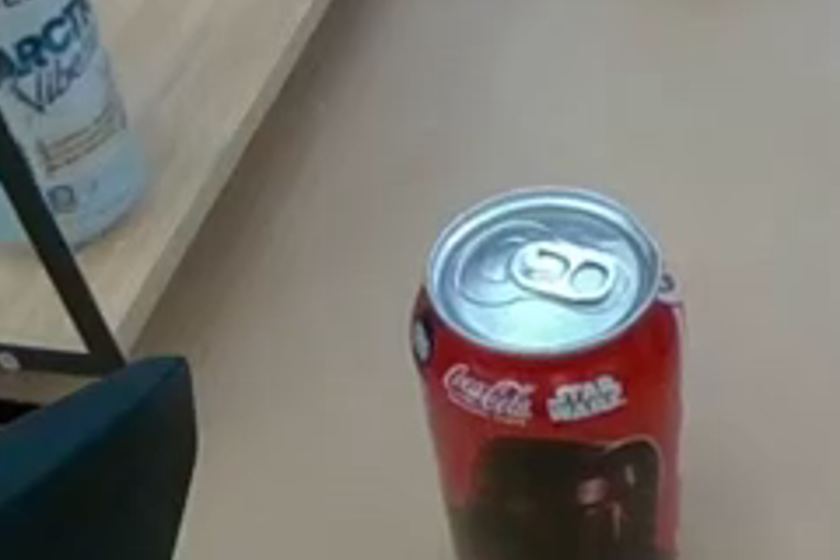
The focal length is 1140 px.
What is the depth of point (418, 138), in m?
0.531
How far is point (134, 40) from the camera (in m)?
0.515
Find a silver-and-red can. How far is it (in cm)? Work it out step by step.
Pixel: (544, 337)
Edges: (428, 416), (680, 416)
Apparent size = 680 - 428 = 252 px
Actual size ≈ 6.1 cm
Distance from the camera = focal length * actual size / apparent size = 1140 * 6.1 / 252 = 27.6 cm
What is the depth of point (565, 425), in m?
0.259
